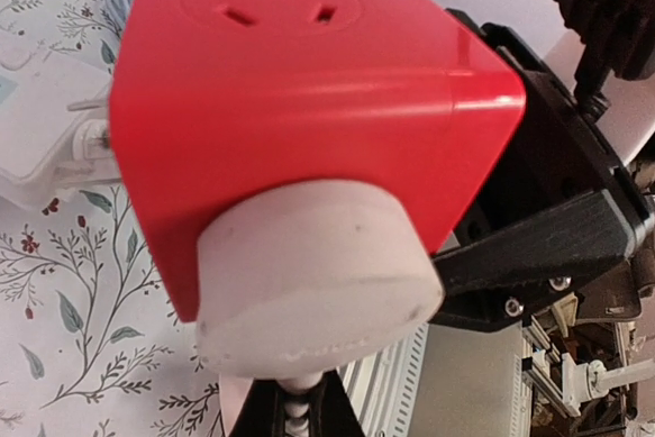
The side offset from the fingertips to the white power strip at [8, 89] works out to 0.137 meters to the left.
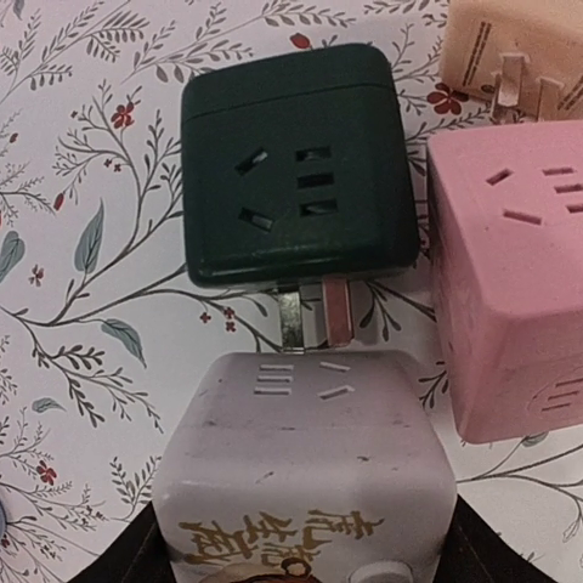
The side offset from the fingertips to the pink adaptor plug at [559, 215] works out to 0.048 meters to the right.
